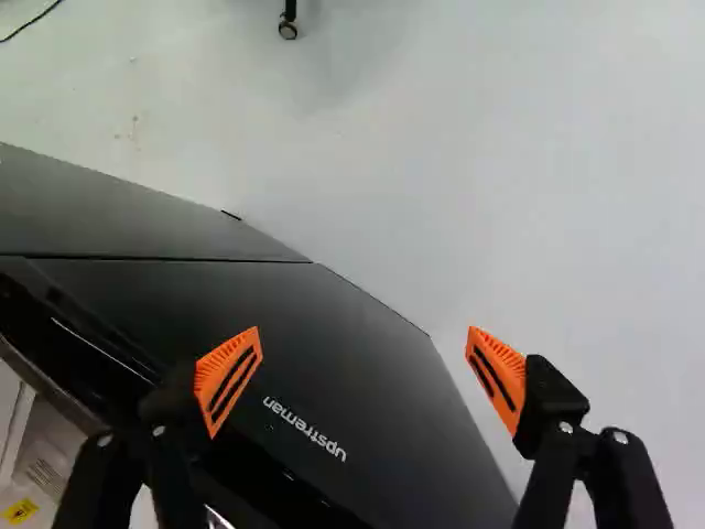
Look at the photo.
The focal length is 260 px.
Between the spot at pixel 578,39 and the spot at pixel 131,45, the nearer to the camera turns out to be the spot at pixel 578,39.
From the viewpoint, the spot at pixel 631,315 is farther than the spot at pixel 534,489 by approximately 75.7 centimeters.
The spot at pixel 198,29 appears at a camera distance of 96.9 centimeters.
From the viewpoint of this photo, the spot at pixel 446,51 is 87.8 centimeters away.
